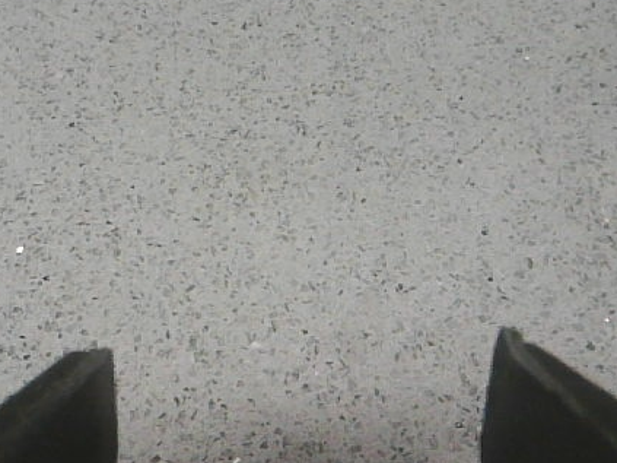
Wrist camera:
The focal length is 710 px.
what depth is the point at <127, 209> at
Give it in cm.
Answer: That's 27.8 centimetres.
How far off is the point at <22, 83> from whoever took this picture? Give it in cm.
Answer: I'd estimate 30.8 centimetres.
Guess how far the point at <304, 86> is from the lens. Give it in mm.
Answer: Its depth is about 307 millimetres.
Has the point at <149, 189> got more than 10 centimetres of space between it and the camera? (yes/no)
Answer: yes
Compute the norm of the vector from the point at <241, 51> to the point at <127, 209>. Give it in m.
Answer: Straight line: 0.091 metres.
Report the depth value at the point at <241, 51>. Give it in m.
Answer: I'd estimate 0.317 metres.
